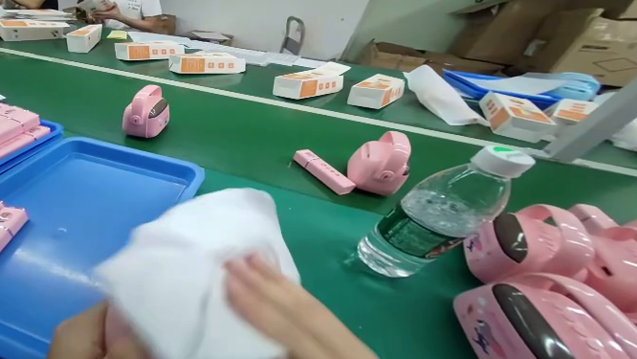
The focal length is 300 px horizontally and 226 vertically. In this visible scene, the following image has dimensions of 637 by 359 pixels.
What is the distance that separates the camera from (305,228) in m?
0.475

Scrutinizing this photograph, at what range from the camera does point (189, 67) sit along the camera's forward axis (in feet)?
2.686

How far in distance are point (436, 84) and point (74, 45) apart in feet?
3.944

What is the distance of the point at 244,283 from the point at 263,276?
0.053ft

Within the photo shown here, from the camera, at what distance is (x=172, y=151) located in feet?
1.688

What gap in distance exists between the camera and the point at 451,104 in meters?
1.046

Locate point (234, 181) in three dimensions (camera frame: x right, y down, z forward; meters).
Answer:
(-0.130, 0.010, 0.495)

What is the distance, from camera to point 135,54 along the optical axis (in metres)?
0.810

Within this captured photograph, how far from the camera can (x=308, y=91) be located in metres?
0.878

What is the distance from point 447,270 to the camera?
0.489 metres

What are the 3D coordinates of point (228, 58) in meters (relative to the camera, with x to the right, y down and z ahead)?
(-0.272, -0.537, 0.929)

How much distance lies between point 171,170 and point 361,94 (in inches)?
26.09

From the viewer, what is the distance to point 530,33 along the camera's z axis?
9.036ft

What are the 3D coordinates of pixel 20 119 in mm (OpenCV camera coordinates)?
(-446, -109, 327)

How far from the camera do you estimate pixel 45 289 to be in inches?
10.26
